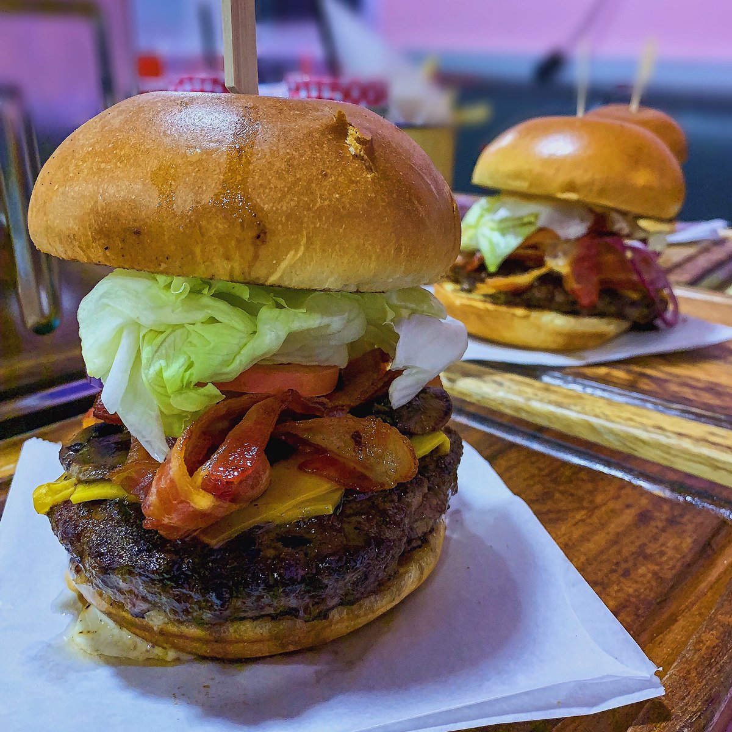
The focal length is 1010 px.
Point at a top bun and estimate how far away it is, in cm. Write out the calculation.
Location: (248, 194)
Edge pixels: (40, 179), (456, 208)
Span in pixels = √((456 − 40)² + (208 − 179)²) = 417 px
Actual span ≈ 10.8 cm
Depth = focal length × actual span / span in pixels = 1010 × 10.8 / 417 = 26.2 cm
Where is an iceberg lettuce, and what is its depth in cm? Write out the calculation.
Location: (233, 337)
Edge pixels: (84, 354), (453, 328)
Span in pixels = √((453 − 84)² + (354 − 328)²) = 370 px
Actual span ≈ 10.0 cm
Depth = focal length × actual span / span in pixels = 1010 × 10.0 / 370 = 27.3 cm
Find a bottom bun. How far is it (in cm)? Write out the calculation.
Location: (282, 627)
Edge pixels: (118, 624), (428, 574)
Span in pixels = √((428 − 118)² + (624 − 574)²) = 314 px
Actual span ≈ 8.5 cm
Depth = focal length × actual span / span in pixels = 1010 × 8.5 / 314 = 27.3 cm
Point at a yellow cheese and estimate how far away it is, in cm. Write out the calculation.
Location: (267, 508)
Edge pixels: (39, 511), (449, 449)
Span in pixels = √((449 − 39)² + (511 − 449)²) = 415 px
Actual span ≈ 11.2 cm
Depth = focal length × actual span / span in pixels = 1010 × 11.2 / 415 = 27.3 cm
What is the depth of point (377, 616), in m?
0.28
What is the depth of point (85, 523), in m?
0.27
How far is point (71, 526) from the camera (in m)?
0.27
